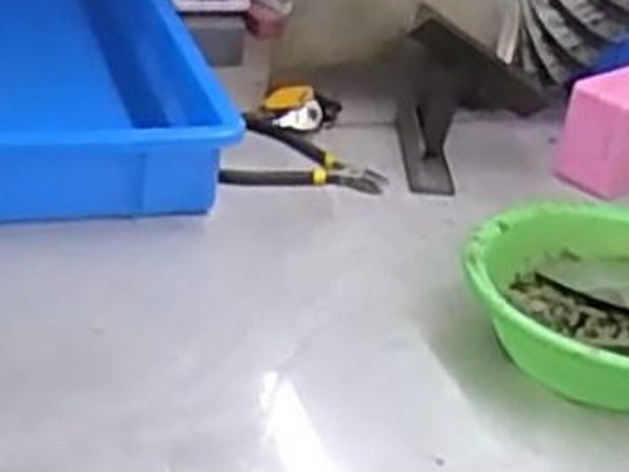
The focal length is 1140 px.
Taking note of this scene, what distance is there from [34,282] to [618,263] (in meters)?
0.412

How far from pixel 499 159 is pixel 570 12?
5.64 inches

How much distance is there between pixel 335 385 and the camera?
711 millimetres

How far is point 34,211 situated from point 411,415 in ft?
1.101

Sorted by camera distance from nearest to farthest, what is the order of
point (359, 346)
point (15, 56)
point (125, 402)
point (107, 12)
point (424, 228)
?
point (125, 402) → point (359, 346) → point (424, 228) → point (15, 56) → point (107, 12)

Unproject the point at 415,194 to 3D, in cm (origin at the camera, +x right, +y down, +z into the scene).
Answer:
(8.4, -3.4, 96.3)

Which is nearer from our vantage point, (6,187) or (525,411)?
(525,411)

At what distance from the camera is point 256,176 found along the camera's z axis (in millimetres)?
952

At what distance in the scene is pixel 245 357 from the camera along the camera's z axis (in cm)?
72.3

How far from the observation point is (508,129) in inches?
42.99

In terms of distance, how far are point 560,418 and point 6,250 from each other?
40.4cm

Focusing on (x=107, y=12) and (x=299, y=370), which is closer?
(x=299, y=370)

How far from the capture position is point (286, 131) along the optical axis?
3.388ft

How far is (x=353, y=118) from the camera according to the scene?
106.3 centimetres

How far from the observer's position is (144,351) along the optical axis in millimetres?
722

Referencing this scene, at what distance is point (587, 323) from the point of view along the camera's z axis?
74.8cm

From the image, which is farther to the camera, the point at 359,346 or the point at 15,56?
the point at 15,56

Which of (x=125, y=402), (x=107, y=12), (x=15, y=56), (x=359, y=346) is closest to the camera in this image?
(x=125, y=402)

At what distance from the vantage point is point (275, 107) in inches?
41.05

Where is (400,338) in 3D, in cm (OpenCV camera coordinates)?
(5.8, 6.9, 76.9)

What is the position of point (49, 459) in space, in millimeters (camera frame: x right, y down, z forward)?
(-151, 128, 644)

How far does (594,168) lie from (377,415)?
1.286ft

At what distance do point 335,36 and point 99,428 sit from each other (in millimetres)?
516
